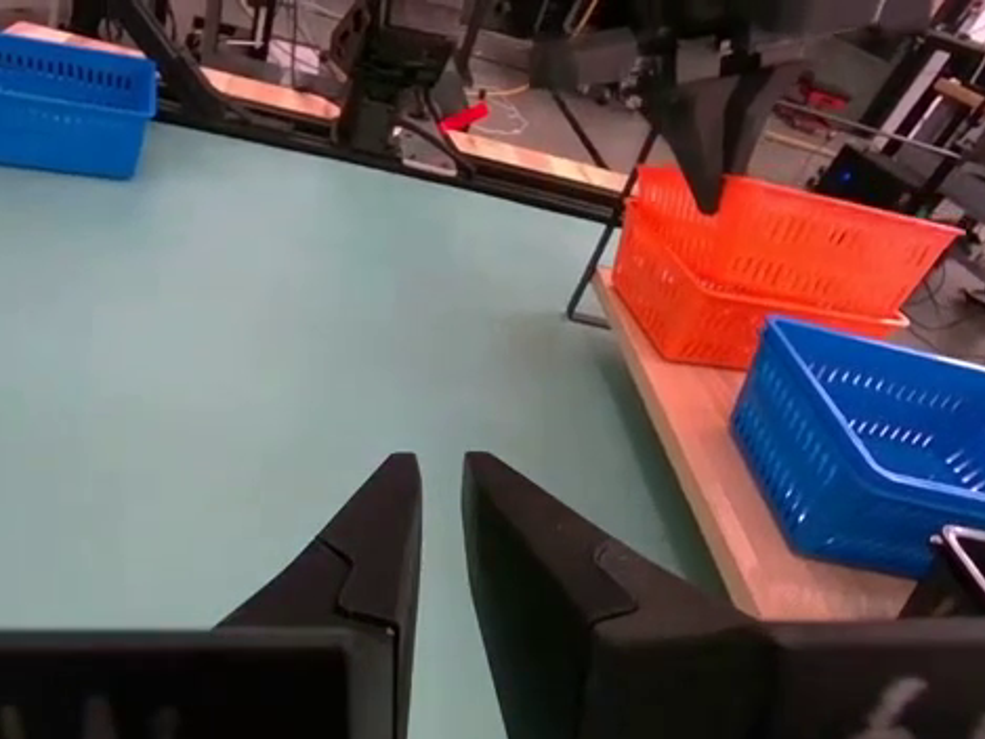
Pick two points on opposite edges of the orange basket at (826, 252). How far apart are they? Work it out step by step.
True span ≈ 16.5 cm
Opposite edges: (653, 211), (922, 276)
Span in pixels = √((922 - 653)² + (276 - 211)²) = 277 px
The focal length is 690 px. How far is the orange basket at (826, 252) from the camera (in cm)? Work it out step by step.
Distance = focal length · true span / span in pixels = 690 · 16.5 / 277 = 41.1 cm
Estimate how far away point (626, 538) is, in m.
0.345
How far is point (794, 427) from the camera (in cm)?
30.5
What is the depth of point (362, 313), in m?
0.436
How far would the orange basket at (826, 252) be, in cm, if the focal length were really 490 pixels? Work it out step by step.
Distance = focal length · true span / span in pixels = 490 · 16.5 / 277 = 29.2 cm
